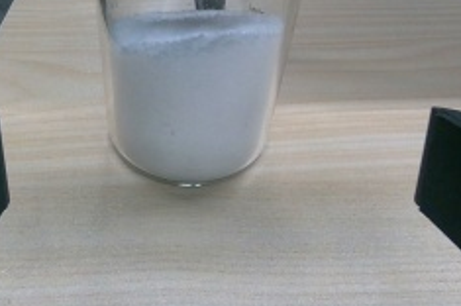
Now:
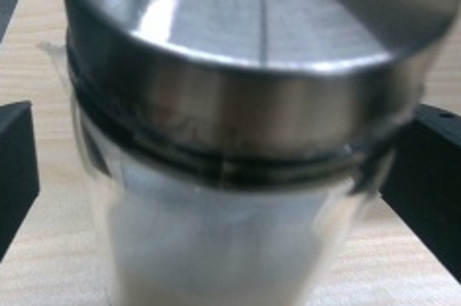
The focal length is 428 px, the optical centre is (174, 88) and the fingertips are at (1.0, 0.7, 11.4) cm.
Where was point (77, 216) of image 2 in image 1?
[82, 97]
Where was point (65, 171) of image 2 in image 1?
[68, 68]
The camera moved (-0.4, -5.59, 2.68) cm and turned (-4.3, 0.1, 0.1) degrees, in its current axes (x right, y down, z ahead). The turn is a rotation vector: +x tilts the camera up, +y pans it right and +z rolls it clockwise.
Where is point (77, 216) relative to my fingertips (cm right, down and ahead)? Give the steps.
Match in image 1: (82, 97)
Lens distortion: small
Without the rotation = (82, 97) rotated by (4.3, -0.1, -0.1) degrees = (81, 65)
Disparity in y = 65 − 216 = -151 px
Pixels from centre = 65 − 88 = -23 px
Depth = (focal length × move down − pixels from centre × move ahead) ÷ disparity = (428 × (-5.59) − (-23) × 2.68) ÷ (-151) = (-2392.52 − (-61.64)) ÷ (-151) = -2330.88 ÷ (-151) = 15.4 cm
Right of the camera = (x − centre x) × depth ÷ focal length = (77 − 174) × 15.4 ÷ 428 = -3.5 cm
Down from the camera = (y − centre y) × depth ÷ focal length = (216 − 88) × 15.4 ÷ 428 = 4.6 cm
From the fingertips = (right, down, depth) − fingertips = (-3.5, 4.6, 15.4) − (1.0, 0.7, 11.4) = (-4.5, 3.9, 4.0) cm
Would closing now pinch that exact spot? no
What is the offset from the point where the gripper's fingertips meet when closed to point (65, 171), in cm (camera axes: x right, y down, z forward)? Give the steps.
Match in image 1: (68, 68)
Lens distortion: small
Without the rotation = (68, 68) rotated by (4.3, -0.1, -0.1) degrees = (66, 36)
Disparity in y = 36 − 171 = -135 px
Pixels from centre = 36 − 88 = -52 px
Depth = (focal length × move down − pixels from centre × move ahead) ÷ disparity = (428 × (-5.59) − (-52) × 2.68) ÷ (-135) = (-2392.52 − (-139.36)) ÷ (-135) = -2253.16 ÷ (-135) = 16.7 cm
Right of the camera = (x − centre x) × depth ÷ focal length = (65 − 174) × 16.7 ÷ 428 = -4.3 cm
Down from the camera = (y − centre y) × depth ÷ focal length = (171 − 88) × 16.7 ÷ 428 = 3.2 cm
From the fingertips = (right, down, depth) − fingertips = (-4.3, 3.2, 16.7) − (1.0, 0.7, 11.4) = (-5.3, 2.5, 5.3) cm
Would closing now pinch that exact spot? no
